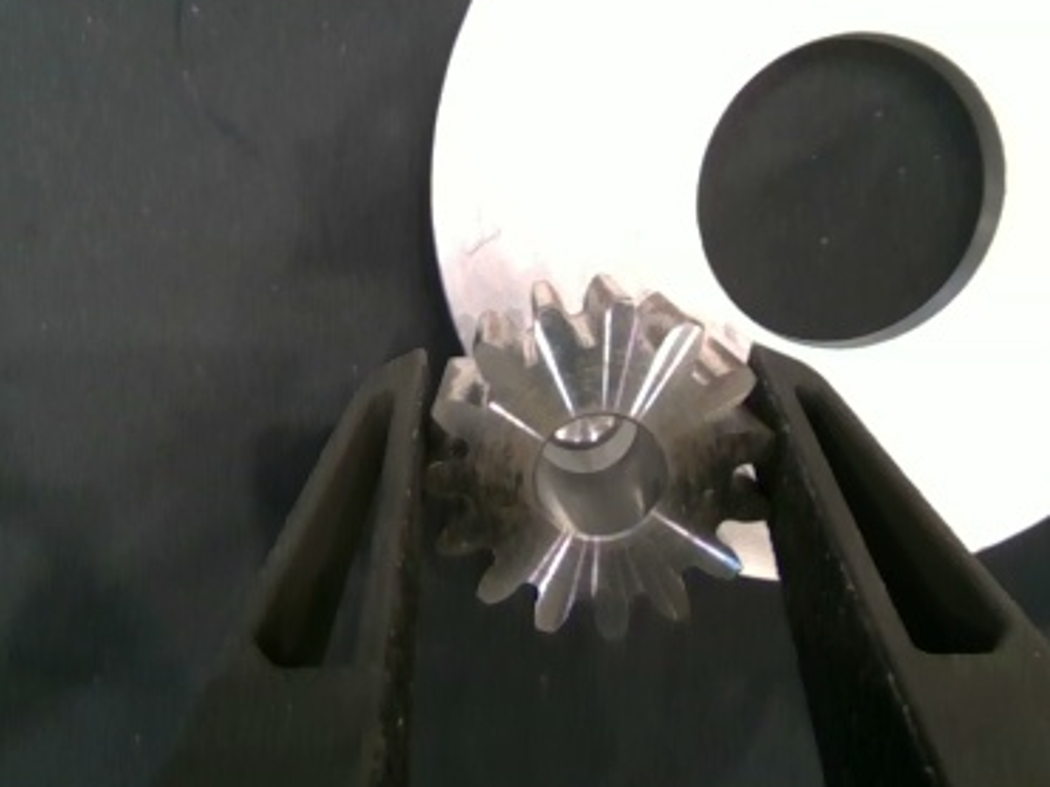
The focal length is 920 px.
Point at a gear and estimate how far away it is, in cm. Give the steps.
Position in the image: (604, 434)
Edge pixels: (448, 443), (741, 468)
Size in the image = √((741 - 448)² + (468 - 443)²) = 294 px
Physical size ≈ 3.5 cm
Depth = focal length × physical size / size in the image = 920 × 3.5 / 294 = 11.0 cm
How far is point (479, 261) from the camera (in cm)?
15.2
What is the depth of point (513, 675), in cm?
18.1
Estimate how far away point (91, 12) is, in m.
0.152
